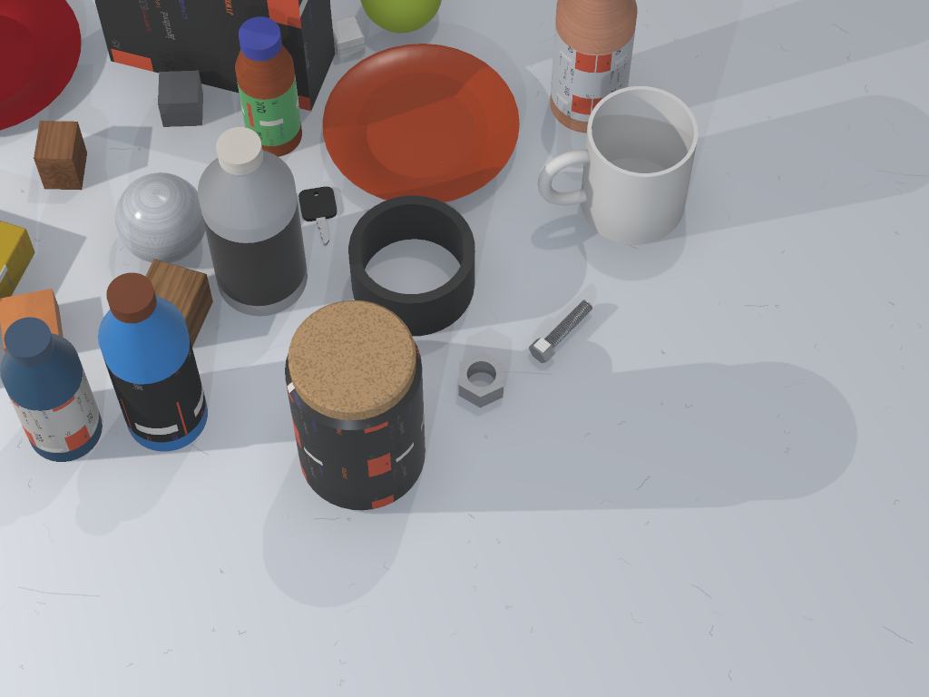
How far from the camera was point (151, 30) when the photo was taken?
1447mm

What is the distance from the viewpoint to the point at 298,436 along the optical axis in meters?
1.26

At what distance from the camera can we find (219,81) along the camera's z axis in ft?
4.86

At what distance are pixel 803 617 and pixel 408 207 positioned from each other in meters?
0.41

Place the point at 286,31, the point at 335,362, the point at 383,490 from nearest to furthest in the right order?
the point at 335,362 < the point at 383,490 < the point at 286,31

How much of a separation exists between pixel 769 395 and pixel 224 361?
393 mm

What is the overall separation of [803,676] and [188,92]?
2.070 feet

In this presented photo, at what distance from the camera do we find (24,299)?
4.482ft

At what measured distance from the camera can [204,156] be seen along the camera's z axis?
4.784 feet

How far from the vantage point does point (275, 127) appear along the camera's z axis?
1424 mm

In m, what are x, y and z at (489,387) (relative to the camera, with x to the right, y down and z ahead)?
(0.018, 0.028, 1.343)

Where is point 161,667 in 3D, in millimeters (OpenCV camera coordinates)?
(-201, 212, 1261)

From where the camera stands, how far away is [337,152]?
1.44 metres

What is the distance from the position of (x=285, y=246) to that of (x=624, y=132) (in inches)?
10.98

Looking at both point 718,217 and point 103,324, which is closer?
point 103,324

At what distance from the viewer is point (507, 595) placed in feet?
4.22

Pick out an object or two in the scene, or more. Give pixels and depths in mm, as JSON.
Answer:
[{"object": "block", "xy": [347, 37], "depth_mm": 1485}]

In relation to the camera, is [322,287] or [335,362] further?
[322,287]
